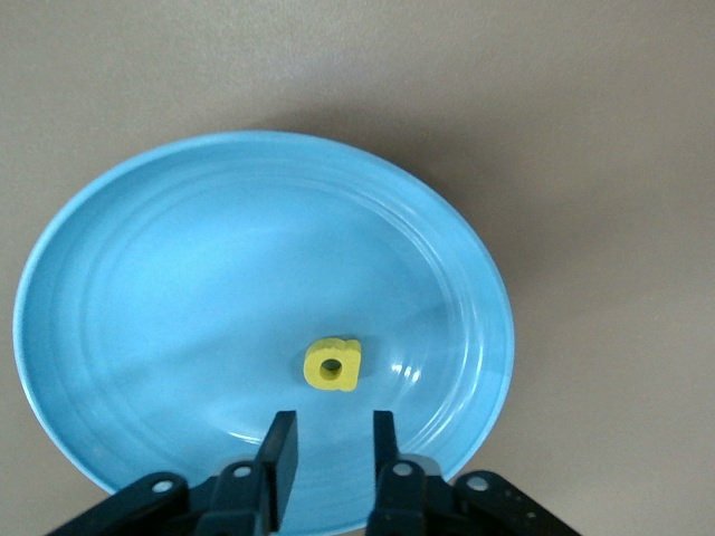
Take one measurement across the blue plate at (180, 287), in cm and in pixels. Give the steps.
True span: about 18.8 cm
Edges: (24, 268), (508, 385)
Span in pixels = sqrt((508 - 24)^2 + (385 - 268)^2) = 498 px
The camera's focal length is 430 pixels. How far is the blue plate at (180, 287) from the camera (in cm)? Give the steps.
Depth = focal length * true span / span in pixels = 430 * 18.8 / 498 = 16.2 cm
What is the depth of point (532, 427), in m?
0.23
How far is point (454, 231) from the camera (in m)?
0.16
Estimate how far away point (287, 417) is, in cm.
15.5
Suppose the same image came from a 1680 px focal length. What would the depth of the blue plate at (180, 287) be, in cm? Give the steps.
Depth = focal length * true span / span in pixels = 1680 * 18.8 / 498 = 63.4 cm
